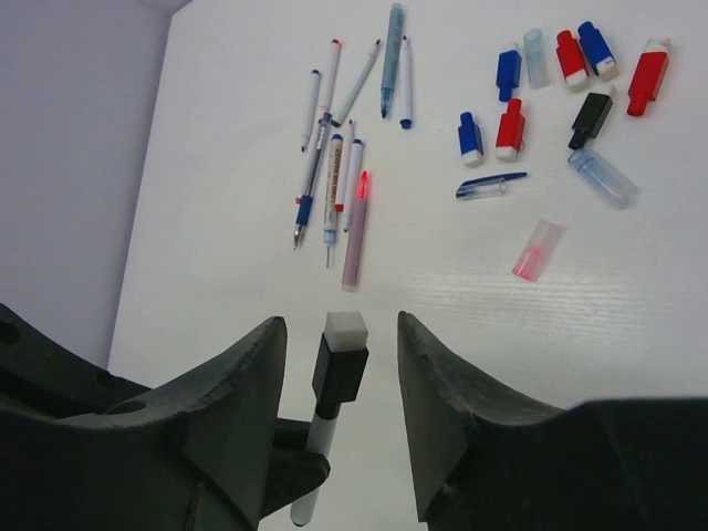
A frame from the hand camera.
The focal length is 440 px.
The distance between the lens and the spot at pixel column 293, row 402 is 15.6 in.
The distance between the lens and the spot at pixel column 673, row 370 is 8.7 in.
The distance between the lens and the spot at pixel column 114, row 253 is 28.3 in.
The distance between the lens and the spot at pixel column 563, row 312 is 10.2 in.
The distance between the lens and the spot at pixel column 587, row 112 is 10.2 in.
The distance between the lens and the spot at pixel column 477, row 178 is 12.2 in.
